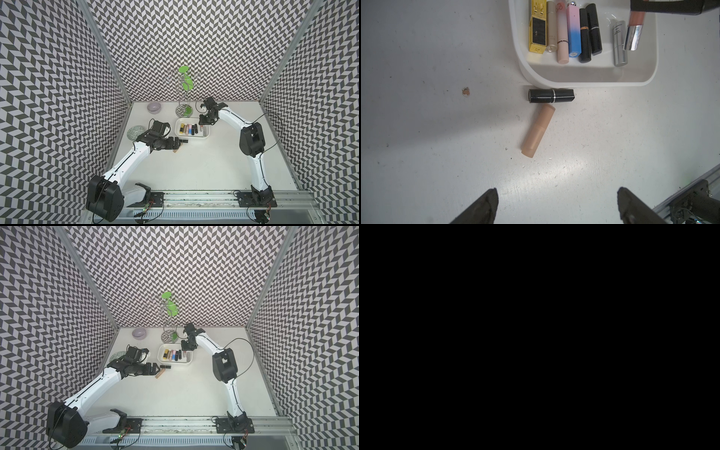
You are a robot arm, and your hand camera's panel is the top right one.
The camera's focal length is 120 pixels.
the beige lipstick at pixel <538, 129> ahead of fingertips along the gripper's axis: 116 mm
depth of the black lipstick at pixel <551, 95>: 203 mm
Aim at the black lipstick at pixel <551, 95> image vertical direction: up
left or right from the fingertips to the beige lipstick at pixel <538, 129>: left
